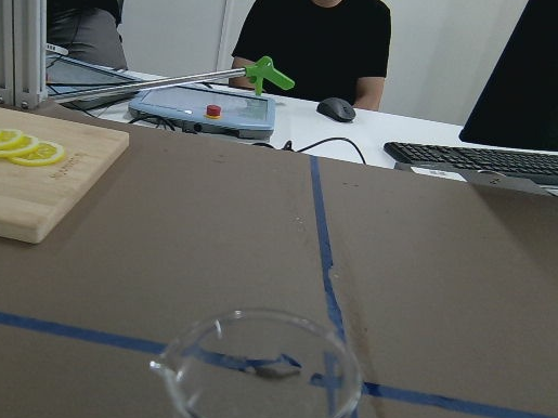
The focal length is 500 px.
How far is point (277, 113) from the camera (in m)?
1.19
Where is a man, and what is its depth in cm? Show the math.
Location: (323, 29)
Edge pixels: (255, 2), (390, 24)
Size in pixels = sqrt((390 - 255)^2 + (24 - 2)^2) = 137 px
Physical size ≈ 42.9 cm
Distance = focal length * physical size / size in pixels = 500 * 42.9 / 137 = 156.6 cm
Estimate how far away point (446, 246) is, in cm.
50.1
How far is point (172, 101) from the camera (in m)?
1.06
